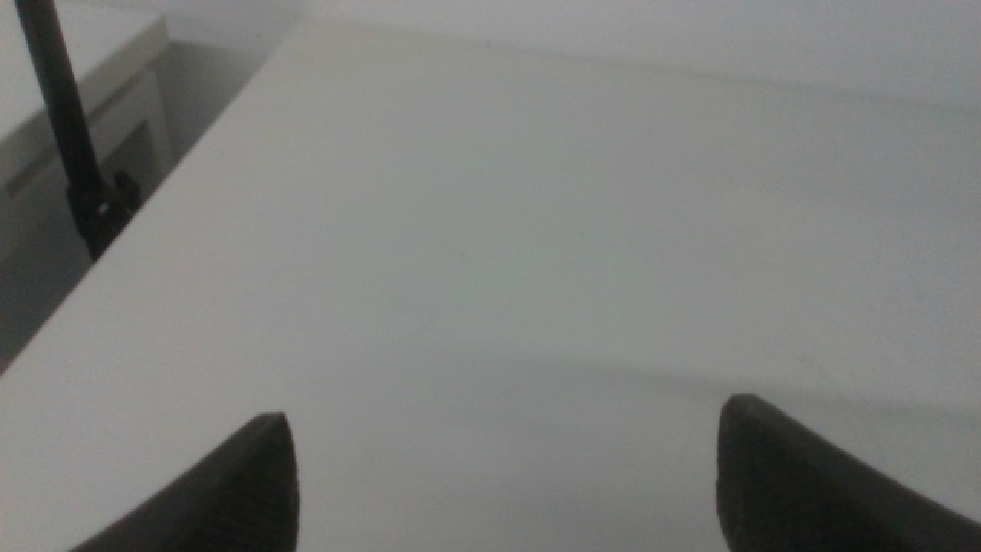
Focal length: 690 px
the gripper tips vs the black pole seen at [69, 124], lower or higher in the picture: lower
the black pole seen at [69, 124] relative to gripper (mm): 242 to the left, then 11 up, then 300 forward
